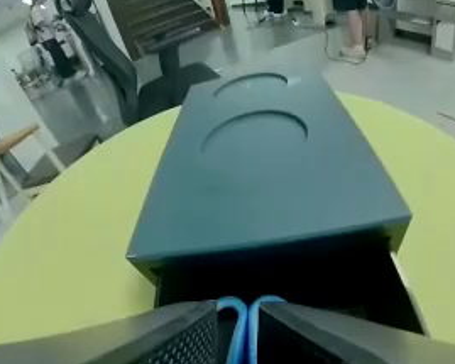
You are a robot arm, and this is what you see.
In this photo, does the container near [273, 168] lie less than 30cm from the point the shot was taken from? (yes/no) Yes
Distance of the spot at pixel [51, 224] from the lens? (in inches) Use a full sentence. The spot at pixel [51, 224] lies at roughly 11.6in from the camera.
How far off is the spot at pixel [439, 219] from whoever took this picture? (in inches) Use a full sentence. Measured from the camera, the spot at pixel [439, 219] is 6.1in away.
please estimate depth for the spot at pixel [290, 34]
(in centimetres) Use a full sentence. In this image, the depth of the spot at pixel [290, 34] is roughly 207.3cm.
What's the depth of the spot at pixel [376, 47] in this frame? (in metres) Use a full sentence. From the lens, the spot at pixel [376, 47] is about 2.029m away.
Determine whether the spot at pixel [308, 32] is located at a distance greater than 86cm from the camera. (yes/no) Yes
